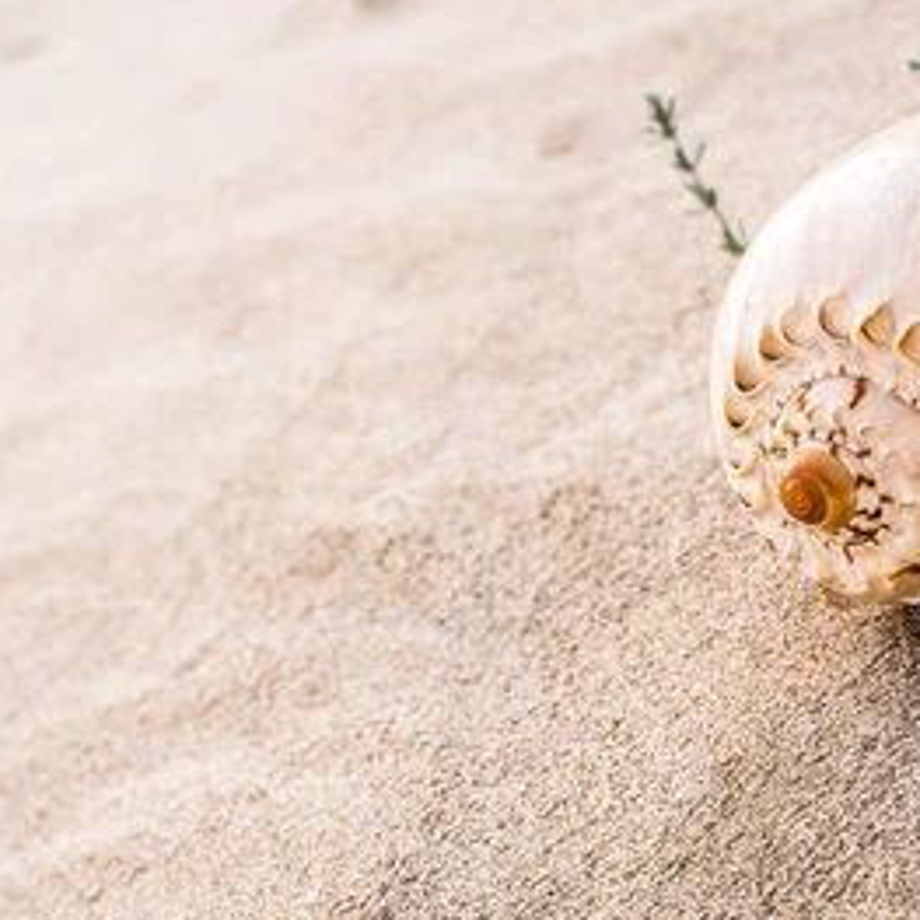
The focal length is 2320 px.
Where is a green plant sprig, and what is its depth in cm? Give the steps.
Pixel: (694, 173)
Edges: (652, 92), (739, 253)
Span in pixels = √((739 - 652)² + (253 - 92)²) = 183 px
Physical span ≈ 4.9 cm
Depth = focal length × physical span / span in pixels = 2320 × 4.9 / 183 = 62.1 cm
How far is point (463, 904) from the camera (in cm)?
53.2
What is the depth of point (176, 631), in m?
0.663
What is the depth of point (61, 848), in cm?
60.5
